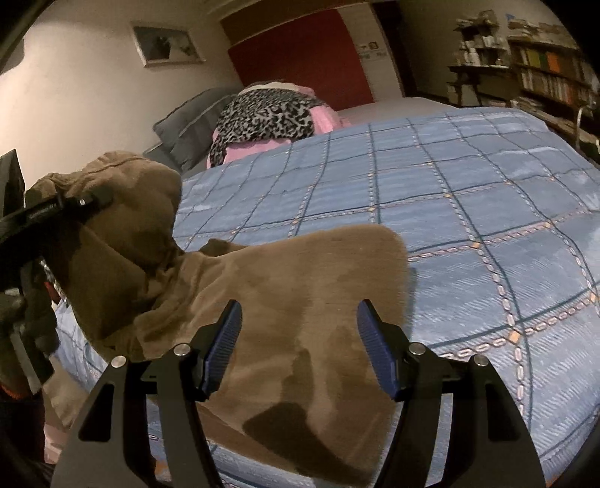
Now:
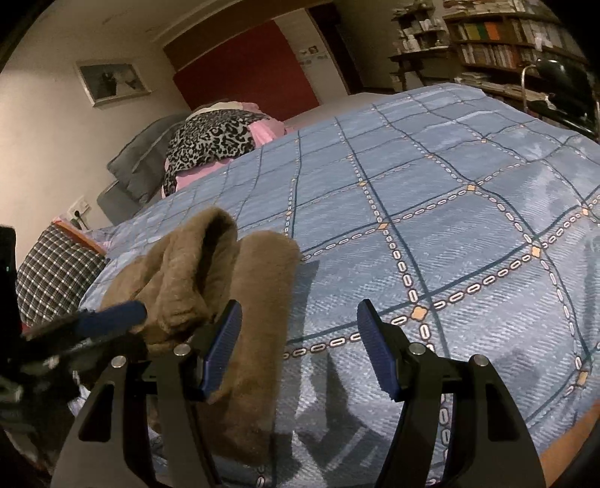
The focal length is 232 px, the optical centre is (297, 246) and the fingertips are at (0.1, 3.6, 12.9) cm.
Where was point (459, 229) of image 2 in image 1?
[542, 264]
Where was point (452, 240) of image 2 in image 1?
[537, 273]
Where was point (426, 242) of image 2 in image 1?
[517, 270]
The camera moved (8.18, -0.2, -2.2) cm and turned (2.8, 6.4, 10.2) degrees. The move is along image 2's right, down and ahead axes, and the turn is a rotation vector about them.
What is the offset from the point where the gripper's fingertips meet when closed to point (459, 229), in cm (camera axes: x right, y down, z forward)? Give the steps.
In image 1: (542, 264)
Lens distortion: too large to triangulate
Depth ≈ 19.0 cm
Right of the camera ≈ 16.2 cm
Down from the camera ≈ -1.7 cm
From the fingertips = (right, down, depth) - fingertips = (16.2, -1.7, 19.0) - (0.1, 3.6, 12.9) = (16.1, -5.3, 6.1) cm
Between the fingers? no
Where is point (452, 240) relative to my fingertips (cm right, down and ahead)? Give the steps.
In image 1: (537, 273)
Lens distortion: too large to triangulate
Depth ≈ 18.6 cm
Right of the camera ≈ 14.9 cm
Down from the camera ≈ -0.6 cm
From the fingertips = (right, down, depth) - fingertips = (14.9, -0.6, 18.6) - (0.1, 3.6, 12.9) = (14.8, -4.2, 5.7) cm
Between the fingers? no
